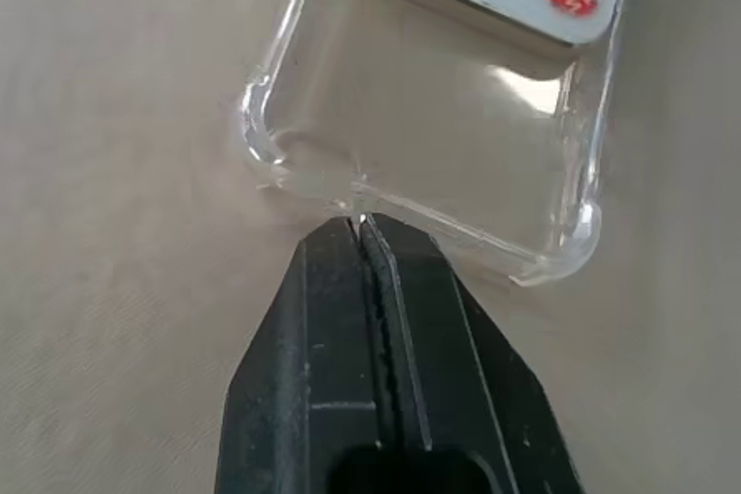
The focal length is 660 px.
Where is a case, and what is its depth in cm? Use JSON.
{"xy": [387, 105], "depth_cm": 12.0}
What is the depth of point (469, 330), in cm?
6.7
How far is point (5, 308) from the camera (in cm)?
9.6
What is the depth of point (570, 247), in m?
0.116
